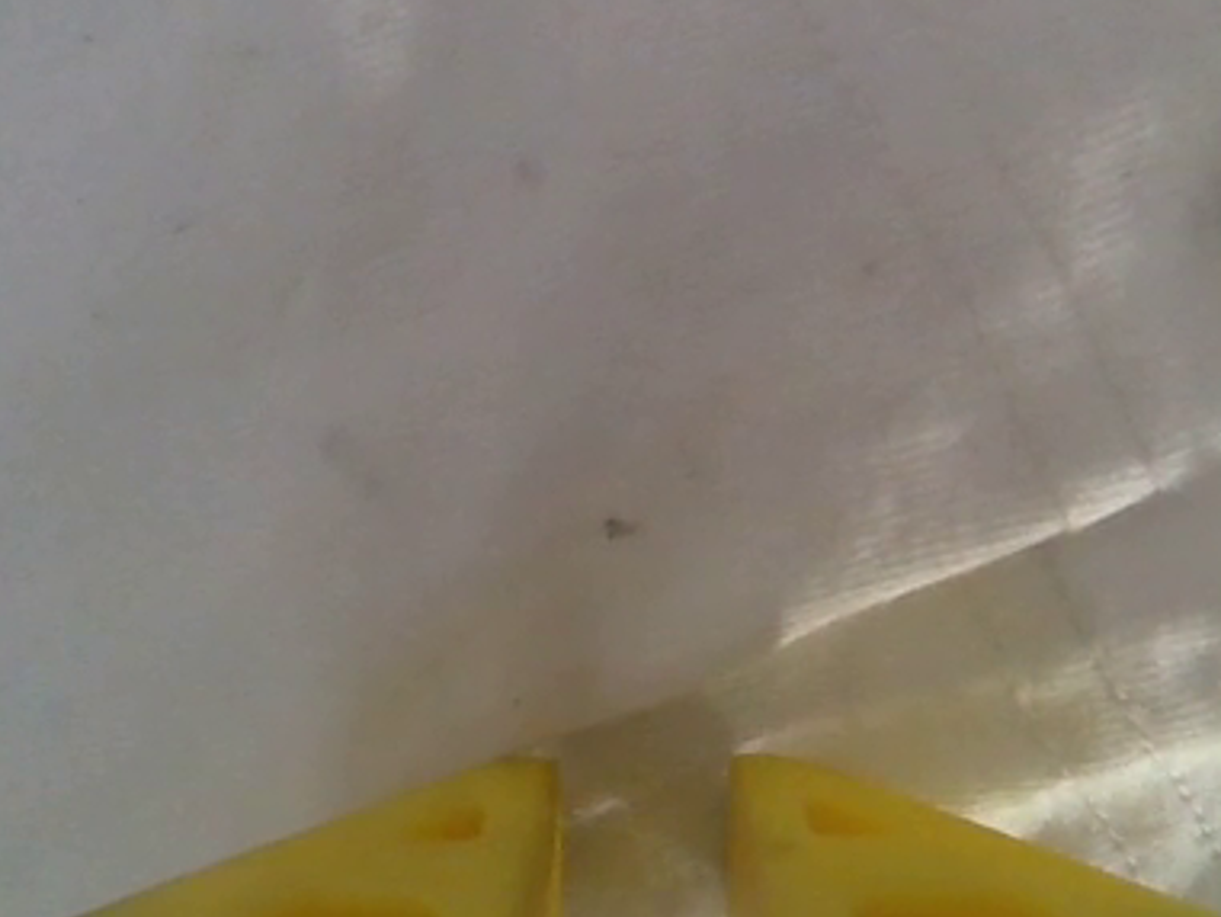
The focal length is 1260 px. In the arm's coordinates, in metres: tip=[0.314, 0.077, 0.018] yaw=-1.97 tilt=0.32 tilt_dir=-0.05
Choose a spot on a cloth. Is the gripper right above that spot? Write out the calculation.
Cloth: pixel (389, 168)
Going straight down, the gripper lands at: (651, 790)
Error right in the picture ≈ -0.019 m
Error up in the picture ≈ 0.047 m
Picture right, in the arm's axes = (cos(yaw), sin(yaw)) = (cos(-1.97), sin(-1.97)) = (-0.389, -0.921)
Picture up, in the arm's axes = (-sin(yaw), cos(yaw)) = (0.921, -0.389)
Move = error right × picture right + error up × picture up = -0.019 × (-0.389, -0.921) + 0.047 × (0.921, -0.389) = (0.051, -0.001) m
Goal = tip + move = (0.314, 0.077) + (0.051, -0.001) = (0.365, 0.076) m
Distance to move = √(0.051² + (-0.001)²) = 0.051 m
Lined up (within 0.02 m)? 0.051 ≥ 0.02, so no
